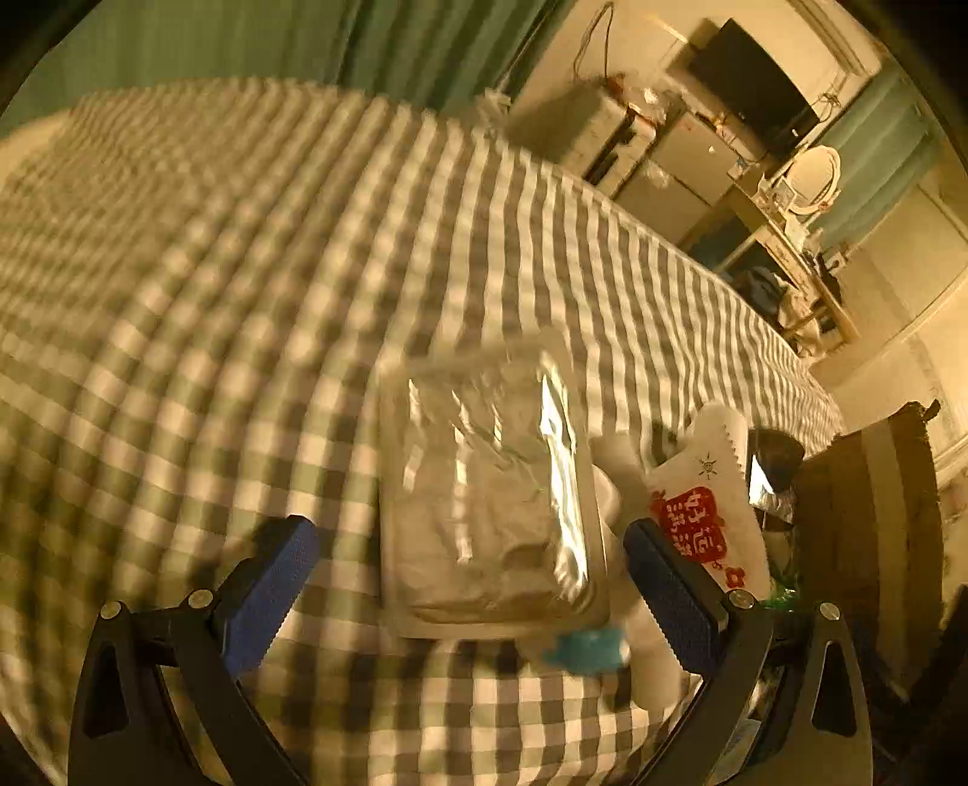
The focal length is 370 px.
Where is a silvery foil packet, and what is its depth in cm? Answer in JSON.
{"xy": [489, 511], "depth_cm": 9.8}
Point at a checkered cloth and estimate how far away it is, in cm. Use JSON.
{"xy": [216, 257], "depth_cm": 11.9}
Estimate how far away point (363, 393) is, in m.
0.126
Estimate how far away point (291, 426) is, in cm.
11.3
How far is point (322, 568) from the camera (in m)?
0.101
